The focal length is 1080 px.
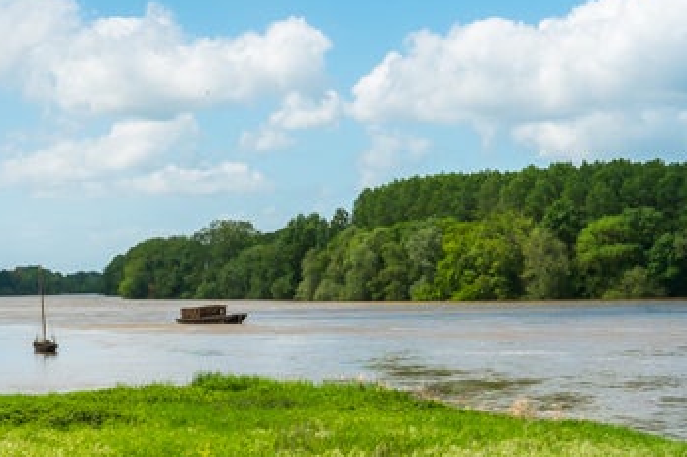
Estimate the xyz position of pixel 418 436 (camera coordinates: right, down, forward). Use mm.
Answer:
(1719, 4910, 26025)

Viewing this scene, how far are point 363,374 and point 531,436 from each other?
31.2 meters

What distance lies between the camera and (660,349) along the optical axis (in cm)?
7341

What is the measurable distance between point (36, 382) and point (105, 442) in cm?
3414

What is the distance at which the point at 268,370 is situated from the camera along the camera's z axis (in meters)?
60.8

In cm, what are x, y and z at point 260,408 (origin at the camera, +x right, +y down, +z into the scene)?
(-254, 545, 3264)

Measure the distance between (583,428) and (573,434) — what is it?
1.82 m

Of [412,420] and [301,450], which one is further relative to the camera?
[412,420]

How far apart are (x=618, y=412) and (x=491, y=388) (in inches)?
380

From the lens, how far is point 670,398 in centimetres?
4578

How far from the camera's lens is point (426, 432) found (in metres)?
26.9

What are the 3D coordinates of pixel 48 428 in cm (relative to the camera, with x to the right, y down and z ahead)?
(-779, 531, 2784)

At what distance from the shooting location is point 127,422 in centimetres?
2956

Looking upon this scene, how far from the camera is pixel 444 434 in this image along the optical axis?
26.7m

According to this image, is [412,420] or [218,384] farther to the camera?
[218,384]

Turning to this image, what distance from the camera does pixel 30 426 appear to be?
27892mm

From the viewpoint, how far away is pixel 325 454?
23.1 metres

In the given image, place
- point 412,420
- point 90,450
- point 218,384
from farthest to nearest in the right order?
point 218,384 → point 412,420 → point 90,450

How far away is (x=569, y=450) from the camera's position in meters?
24.8

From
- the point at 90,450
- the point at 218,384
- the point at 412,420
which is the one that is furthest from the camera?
the point at 218,384

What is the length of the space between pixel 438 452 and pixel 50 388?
33.3m

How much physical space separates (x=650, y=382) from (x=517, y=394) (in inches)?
310
